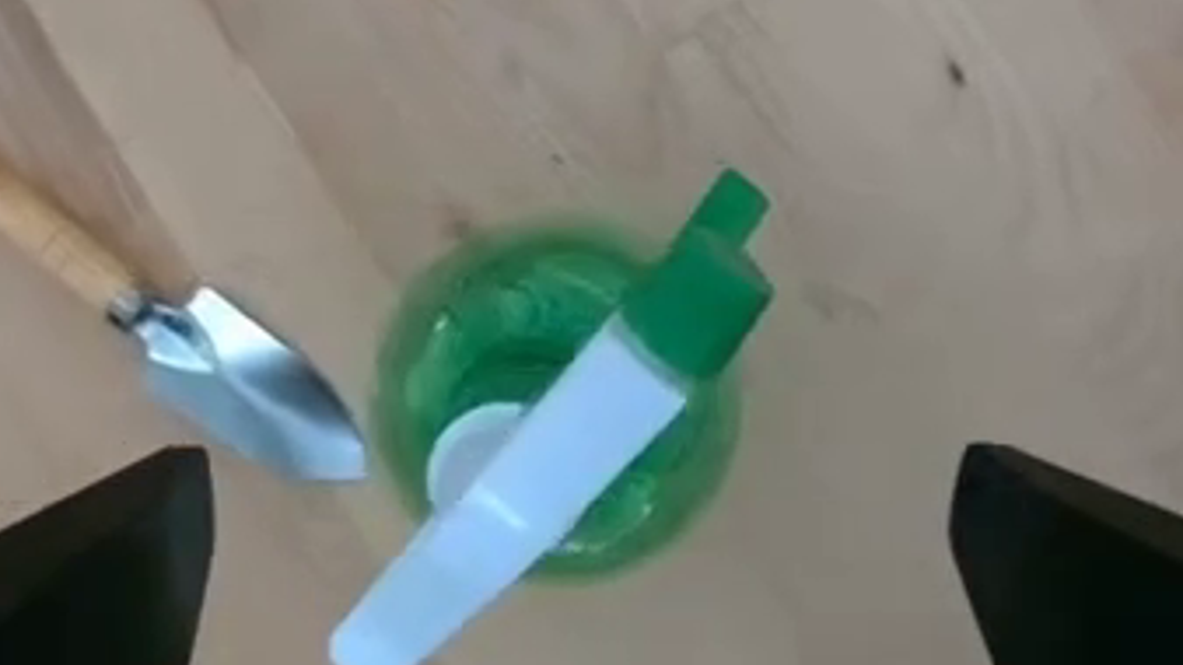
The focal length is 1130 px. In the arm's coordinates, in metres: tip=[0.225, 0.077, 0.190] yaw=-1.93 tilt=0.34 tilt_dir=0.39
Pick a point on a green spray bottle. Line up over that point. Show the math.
Green spray bottle: at (551, 432)
Spot straight below the gripper: (627, 390)
Gap right in the picture ≈ -0.012 m
Gap up in the picture ≈ -0.008 m
Picture right, in the arm's axes = (cos(yaw), sin(yaw)) = (cos(-1.93), sin(-1.93)) = (-0.352, -0.936)
Picture up, in the arm's axes = (-sin(yaw), cos(yaw)) = (0.936, -0.352)
Move = gap right * picture right + gap up * picture up = -0.012 * (-0.352, -0.936) + (-0.008) * (0.936, -0.352) = (-0.003, 0.014) m
New position = tip + move = (0.225, 0.077) + (-0.003, 0.014) = (0.222, 0.091) m
Length of the move = sqrt((-0.003)^2 + 0.014^2) = 0.014 m
Lined up before the move (within 0.02 m)? 0.014 < 0.02, so yes
